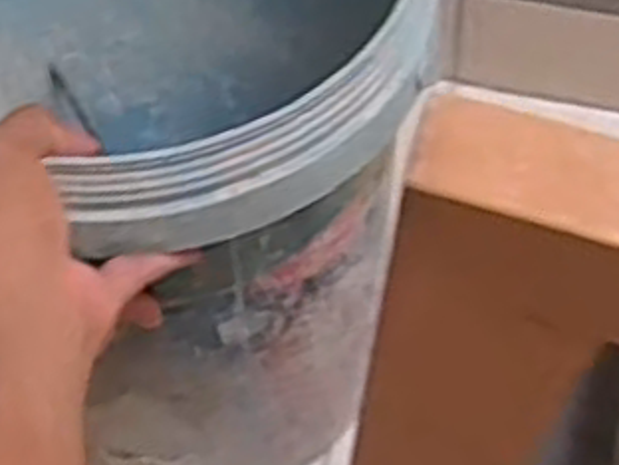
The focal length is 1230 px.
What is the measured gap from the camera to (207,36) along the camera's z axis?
33.72 inches

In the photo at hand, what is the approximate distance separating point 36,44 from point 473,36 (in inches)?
15.12

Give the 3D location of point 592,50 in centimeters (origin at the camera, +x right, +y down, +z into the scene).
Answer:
(22.9, -14.8, 101.2)

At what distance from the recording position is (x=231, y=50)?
86.5 centimetres

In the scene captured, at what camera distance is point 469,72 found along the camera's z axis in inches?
41.01

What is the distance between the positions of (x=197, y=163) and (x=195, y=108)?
14.71 inches

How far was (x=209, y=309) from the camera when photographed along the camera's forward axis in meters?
0.644

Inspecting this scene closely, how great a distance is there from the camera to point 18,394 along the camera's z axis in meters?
0.424

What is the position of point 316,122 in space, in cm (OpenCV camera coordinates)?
(0.3, -5.0, 55.4)

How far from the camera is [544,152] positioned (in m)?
0.358

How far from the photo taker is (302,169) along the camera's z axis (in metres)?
0.564

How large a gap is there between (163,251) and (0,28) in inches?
11.36

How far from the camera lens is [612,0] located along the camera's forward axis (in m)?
0.944

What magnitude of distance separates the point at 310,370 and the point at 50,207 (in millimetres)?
288

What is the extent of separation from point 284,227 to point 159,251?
8.0 cm

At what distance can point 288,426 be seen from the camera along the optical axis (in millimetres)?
780

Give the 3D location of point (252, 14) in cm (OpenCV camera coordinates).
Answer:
(-3.9, -15.0, 84.1)

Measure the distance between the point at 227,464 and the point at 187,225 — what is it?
277mm
